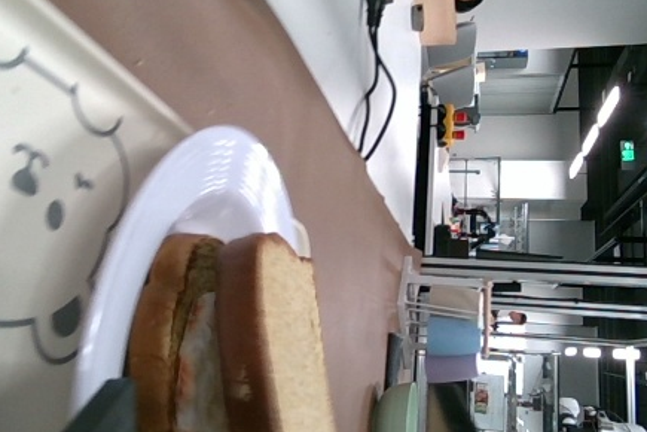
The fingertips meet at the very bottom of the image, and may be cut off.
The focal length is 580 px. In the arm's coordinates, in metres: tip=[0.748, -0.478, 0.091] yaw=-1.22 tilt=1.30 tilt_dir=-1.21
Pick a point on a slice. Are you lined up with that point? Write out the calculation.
Slice: at (277, 396)
Spot straight below the gripper: (13, 390)
Error right in the image ≈ 0.038 m
Error up in the image ≈ -0.010 m
Image right, in the arm's axes = (cos(yaw), sin(yaw)) = (cos(-1.22), sin(-1.22)) = (0.344, -0.939)
Image up, in the arm's axes = (-sin(yaw), cos(yaw)) = (0.939, 0.344)
Move = error right · image right + error up · image up = 0.038 · (0.344, -0.939) + (-0.010) · (0.939, 0.344) = (0.004, -0.039) m
Target = tip + move = (0.748, -0.478) + (0.004, -0.039) = (0.752, -0.517) m
Length of the move = √(0.004² + (-0.039)²) = 0.039 m
Lined up (within 0.02 m)? 0.039 ≥ 0.02, so no
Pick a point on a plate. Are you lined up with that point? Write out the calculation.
Plate: at (217, 185)
Spot straight below the gripper: (13, 390)
Error right in the image ≈ 0.099 m
Error up in the image ≈ 0.063 m
Image right, in the arm's axes = (cos(yaw), sin(yaw)) = (cos(-1.22), sin(-1.22)) = (0.344, -0.939)
Image up, in the arm's axes = (-sin(yaw), cos(yaw)) = (0.939, 0.344)
Move = error right · image right + error up · image up = 0.099 · (0.344, -0.939) + 0.063 · (0.939, 0.344) = (0.093, -0.071) m
Target = tip + move = (0.748, -0.478) + (0.093, -0.071) = (0.841, -0.549) m
Length of the move = √(0.093² + (-0.071)²) = 0.117 m
Lined up (within 0.02 m)? 0.117 ≥ 0.02, so no
